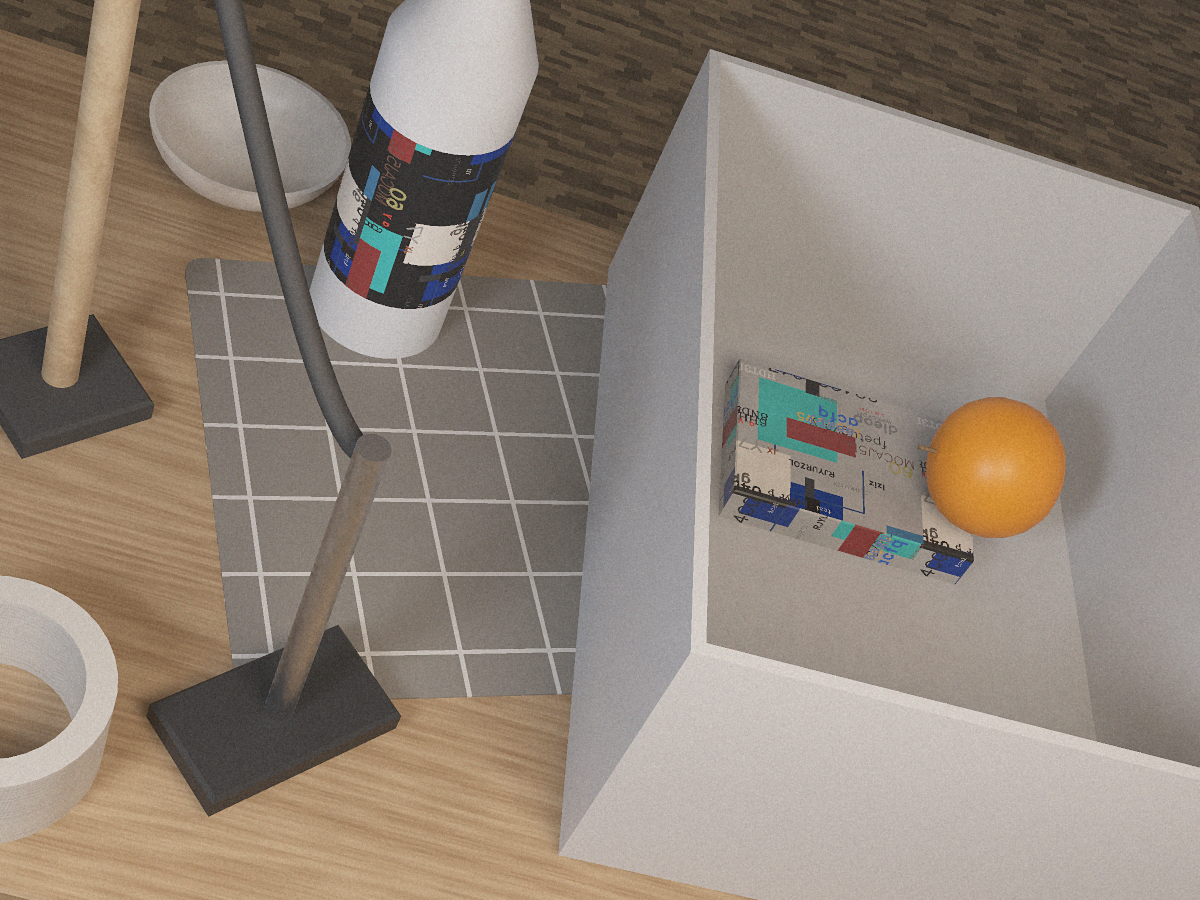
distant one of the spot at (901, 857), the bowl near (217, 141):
the bowl near (217, 141)
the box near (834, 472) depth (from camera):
99 cm
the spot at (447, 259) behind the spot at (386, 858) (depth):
14 cm
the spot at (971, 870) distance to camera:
80 cm
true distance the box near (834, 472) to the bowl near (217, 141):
40 cm
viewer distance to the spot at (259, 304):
96 cm
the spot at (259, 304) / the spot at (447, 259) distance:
12 cm
